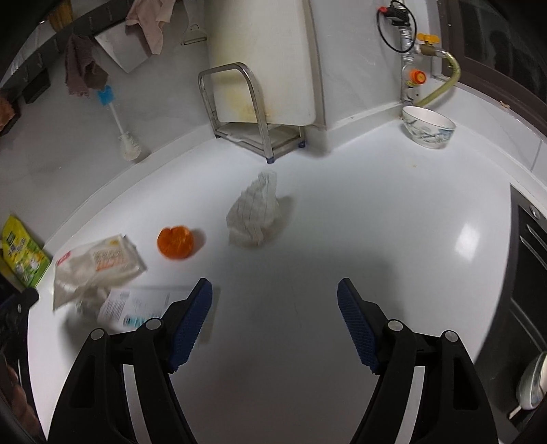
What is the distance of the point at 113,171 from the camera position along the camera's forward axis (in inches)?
13.59

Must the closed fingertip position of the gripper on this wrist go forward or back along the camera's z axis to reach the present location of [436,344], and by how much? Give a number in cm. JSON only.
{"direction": "back", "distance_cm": 6.9}

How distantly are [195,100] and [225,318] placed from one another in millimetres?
441

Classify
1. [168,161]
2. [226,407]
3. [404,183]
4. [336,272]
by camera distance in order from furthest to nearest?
[168,161], [404,183], [336,272], [226,407]

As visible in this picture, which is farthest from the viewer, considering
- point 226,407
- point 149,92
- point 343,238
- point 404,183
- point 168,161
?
point 168,161

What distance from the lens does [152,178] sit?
383 millimetres

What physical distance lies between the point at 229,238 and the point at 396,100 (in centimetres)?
51.8

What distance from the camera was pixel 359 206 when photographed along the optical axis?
0.236 meters

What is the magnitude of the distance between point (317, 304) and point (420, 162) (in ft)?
0.975

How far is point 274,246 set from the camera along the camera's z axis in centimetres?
21.9

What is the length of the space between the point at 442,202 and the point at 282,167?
0.797ft

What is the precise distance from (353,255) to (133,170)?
45.6 centimetres

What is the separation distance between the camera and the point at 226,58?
0.257 metres

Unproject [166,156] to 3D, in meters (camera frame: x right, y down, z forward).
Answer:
(-0.244, -0.172, 0.406)

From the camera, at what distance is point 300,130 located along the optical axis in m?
0.322

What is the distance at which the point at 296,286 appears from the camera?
185 mm

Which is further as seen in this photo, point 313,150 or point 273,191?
point 313,150

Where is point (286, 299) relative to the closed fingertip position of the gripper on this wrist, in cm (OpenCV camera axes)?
(0.9, 2.2, 4.9)

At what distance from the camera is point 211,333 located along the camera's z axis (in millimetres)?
166

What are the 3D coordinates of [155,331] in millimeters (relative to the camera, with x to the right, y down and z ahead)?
(-47, 39, 67)

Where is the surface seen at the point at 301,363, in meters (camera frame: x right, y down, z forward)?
(0.021, 0.101, 0.140)

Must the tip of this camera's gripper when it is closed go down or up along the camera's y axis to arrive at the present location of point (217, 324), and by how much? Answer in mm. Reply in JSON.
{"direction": "down", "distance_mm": 46}

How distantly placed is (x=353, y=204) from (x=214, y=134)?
37.5cm

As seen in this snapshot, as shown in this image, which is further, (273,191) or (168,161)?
(168,161)

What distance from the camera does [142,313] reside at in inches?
6.38

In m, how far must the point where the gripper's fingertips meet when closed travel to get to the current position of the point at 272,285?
0.061
